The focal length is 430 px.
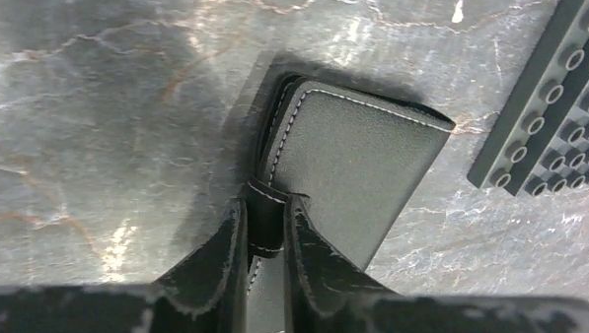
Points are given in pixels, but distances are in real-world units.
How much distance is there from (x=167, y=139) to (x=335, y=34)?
0.063 metres

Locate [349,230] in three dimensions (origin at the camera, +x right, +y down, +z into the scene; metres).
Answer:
(0.022, 0.026, 0.180)

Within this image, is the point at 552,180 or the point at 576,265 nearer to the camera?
the point at 552,180

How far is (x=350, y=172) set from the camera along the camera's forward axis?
0.160 meters

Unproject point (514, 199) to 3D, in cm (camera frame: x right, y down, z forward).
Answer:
(13.4, 2.0, 26.8)

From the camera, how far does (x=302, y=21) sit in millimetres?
128

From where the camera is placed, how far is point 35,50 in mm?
99

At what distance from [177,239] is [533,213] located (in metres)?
0.243

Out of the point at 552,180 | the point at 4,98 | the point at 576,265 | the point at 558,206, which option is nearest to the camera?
the point at 4,98

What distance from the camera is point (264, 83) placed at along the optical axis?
0.135 metres

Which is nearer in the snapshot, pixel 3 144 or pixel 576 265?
pixel 3 144

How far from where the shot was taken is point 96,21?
0.333 ft

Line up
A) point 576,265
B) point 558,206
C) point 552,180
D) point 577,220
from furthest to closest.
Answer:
point 576,265 > point 577,220 > point 558,206 > point 552,180

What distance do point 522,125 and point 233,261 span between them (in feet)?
0.547

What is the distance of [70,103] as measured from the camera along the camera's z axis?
111 millimetres

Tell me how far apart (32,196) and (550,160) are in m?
0.216

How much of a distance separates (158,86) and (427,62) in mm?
100

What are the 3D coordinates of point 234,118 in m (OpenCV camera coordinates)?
(-0.020, -0.016, 0.138)

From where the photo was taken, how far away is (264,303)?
17.1 cm

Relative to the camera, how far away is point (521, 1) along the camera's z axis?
0.165 meters

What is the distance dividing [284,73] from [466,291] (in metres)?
0.259

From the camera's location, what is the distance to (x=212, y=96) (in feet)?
0.424

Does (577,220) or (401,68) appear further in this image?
(577,220)
